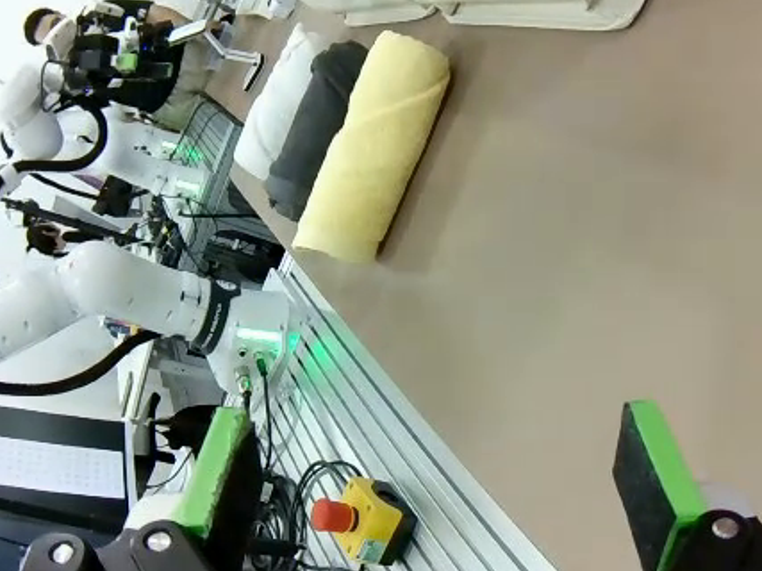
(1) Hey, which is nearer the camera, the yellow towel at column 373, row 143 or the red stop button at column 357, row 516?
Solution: the yellow towel
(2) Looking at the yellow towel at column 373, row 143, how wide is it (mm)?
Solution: 80 mm
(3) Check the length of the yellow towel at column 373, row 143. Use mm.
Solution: 209 mm
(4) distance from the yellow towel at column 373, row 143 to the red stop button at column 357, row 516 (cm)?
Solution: 40.0 cm
